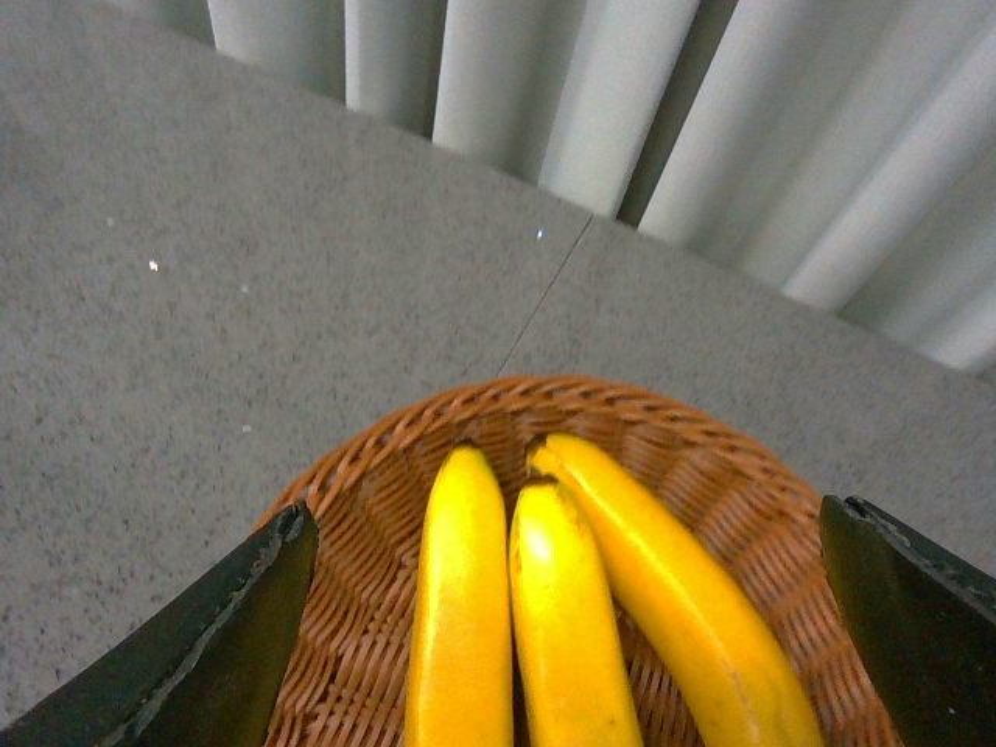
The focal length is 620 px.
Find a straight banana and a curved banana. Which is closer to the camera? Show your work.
Straight banana: pixel (579, 696), depth ≈ 19.4 cm
Curved banana: pixel (732, 669), depth ≈ 22.8 cm
Compare the depths: 19.4 < 22.8
Answer: straight banana
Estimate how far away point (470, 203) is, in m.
0.445
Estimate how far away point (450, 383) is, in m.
0.344
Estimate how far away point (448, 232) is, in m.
0.422
